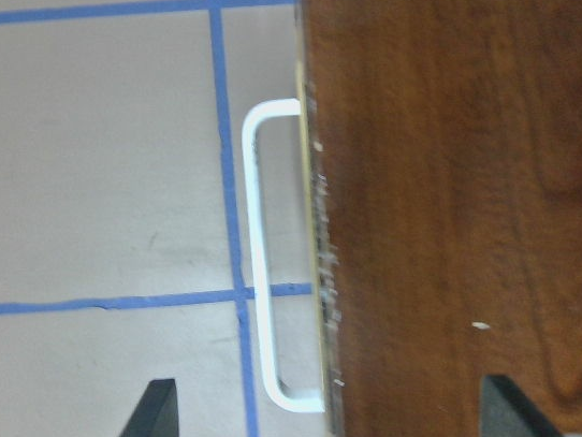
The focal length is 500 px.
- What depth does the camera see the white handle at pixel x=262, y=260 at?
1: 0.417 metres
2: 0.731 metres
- 1
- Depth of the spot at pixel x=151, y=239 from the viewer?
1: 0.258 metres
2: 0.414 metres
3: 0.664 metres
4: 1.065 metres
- 2
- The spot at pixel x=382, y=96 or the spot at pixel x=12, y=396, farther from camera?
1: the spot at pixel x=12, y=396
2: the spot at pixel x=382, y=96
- 1
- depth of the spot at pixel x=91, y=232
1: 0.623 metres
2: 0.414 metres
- 2
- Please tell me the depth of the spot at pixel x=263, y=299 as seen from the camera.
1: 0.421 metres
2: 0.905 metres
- 1
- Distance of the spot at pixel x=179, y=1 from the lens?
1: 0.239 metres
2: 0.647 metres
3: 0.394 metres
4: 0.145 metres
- 3
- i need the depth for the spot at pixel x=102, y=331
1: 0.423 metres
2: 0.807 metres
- 1
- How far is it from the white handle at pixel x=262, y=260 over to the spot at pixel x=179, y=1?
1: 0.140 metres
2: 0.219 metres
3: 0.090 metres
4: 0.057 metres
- 2
